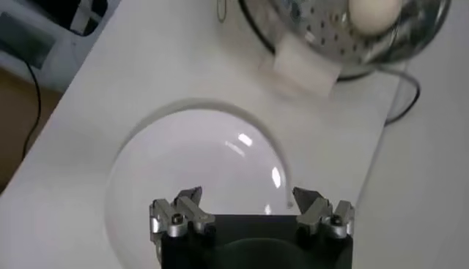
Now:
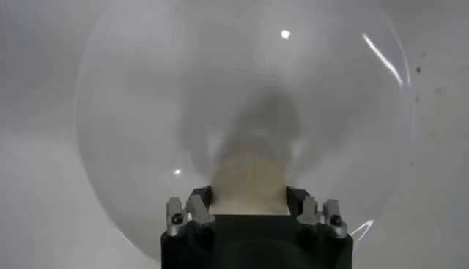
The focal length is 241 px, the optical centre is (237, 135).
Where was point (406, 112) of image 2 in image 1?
[284, 212]
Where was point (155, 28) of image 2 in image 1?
[163, 140]
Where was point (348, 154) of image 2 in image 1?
hidden
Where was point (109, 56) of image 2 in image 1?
[133, 150]
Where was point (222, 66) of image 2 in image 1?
[193, 168]
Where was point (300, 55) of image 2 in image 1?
[236, 170]
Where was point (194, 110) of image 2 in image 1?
[172, 188]
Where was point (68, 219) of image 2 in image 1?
[75, 239]
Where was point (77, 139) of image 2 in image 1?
[97, 191]
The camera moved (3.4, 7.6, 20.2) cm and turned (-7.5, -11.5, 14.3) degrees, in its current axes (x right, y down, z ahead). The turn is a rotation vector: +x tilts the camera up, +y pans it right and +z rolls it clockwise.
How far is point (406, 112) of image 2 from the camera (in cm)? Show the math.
Match in image 1: (284, 212)
Lens distortion: small
With the camera's turn undone = (284, 212) rotated by (7.5, 11.5, -14.3) degrees = (349, 162)
Parallax in x = 349 − 406 = -57 px
Pixels from centre = 349 − 237 = 112 px
Depth = (focal length × move right − pixels from centre × move ahead) ÷ parallax = (241 × 3.4 − 112 × 20.2) ÷ (-57) = (819.4 − 2262.4) ÷ (-57) = -1443 ÷ (-57) = 25.3 cm
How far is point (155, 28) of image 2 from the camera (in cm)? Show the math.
Match in image 1: (163, 140)
Lens distortion: small
With the camera's turn undone = (163, 140) rotated by (7.5, 11.5, -14.3) degrees = (213, 121)
Parallax in y = 121 − 28 = 93 px
Pixels from centre = 121 − 135 = -14 px
Depth = (focal length × move down − pixels from centre × move ahead) ÷ parallax = (241 × 7.6 − (-14) × 20.2) ÷ 93 = (1831.6 − (-282.8)) ÷ 93 = 2114.4 ÷ 93 = 22.7 cm
